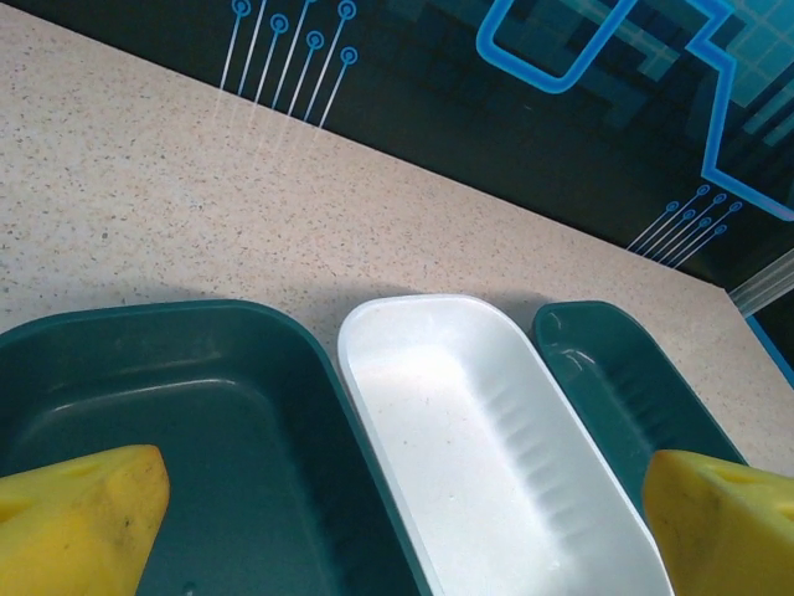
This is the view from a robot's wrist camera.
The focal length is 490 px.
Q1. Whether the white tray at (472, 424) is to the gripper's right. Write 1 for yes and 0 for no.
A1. 1

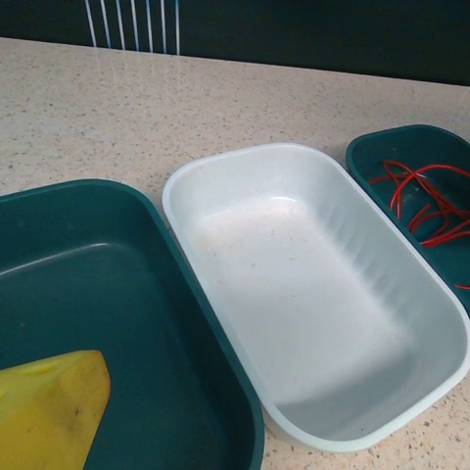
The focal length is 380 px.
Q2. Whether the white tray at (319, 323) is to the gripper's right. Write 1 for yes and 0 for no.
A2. 1

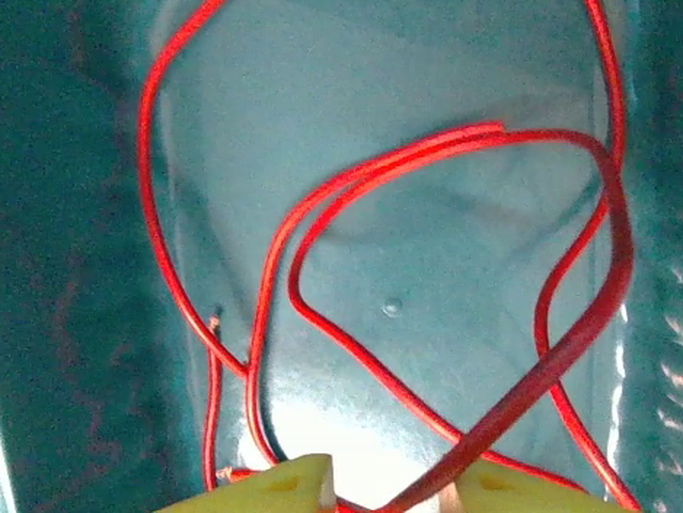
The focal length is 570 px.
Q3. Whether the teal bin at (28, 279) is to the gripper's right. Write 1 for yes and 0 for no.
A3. 0

